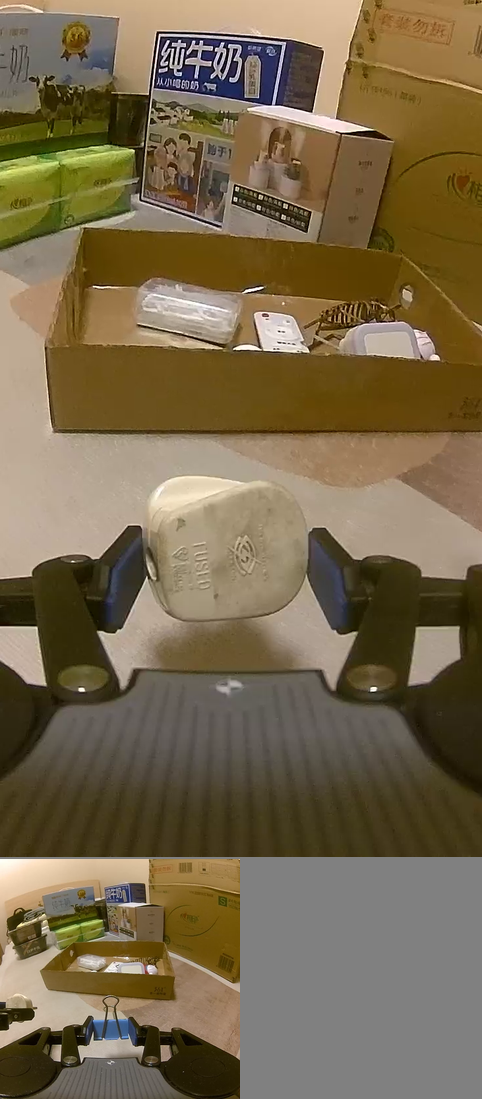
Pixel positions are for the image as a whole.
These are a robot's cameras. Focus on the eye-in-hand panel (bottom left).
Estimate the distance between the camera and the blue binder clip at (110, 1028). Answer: 12.3 centimetres.
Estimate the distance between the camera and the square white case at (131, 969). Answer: 32.8 centimetres.
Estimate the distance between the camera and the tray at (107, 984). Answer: 31.0 centimetres.
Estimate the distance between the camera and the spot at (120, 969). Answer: 32.9 centimetres.
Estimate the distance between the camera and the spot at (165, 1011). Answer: 28.2 centimetres.
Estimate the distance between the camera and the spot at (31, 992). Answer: 36.0 centimetres.
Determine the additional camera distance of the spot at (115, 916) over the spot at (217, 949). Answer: 31.4 centimetres.
